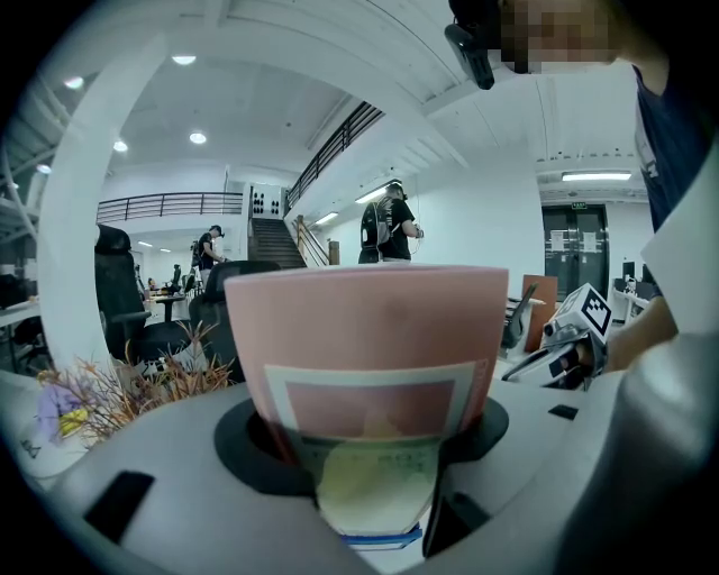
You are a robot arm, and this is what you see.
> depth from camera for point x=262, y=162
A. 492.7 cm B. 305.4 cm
A.
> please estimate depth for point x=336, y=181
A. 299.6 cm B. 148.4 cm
A.
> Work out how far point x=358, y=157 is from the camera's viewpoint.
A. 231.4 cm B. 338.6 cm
A.
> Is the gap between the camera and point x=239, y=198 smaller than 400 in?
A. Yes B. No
A.
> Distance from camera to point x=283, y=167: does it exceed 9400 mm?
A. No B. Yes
A.
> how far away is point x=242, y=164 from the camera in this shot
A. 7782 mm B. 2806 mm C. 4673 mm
C.
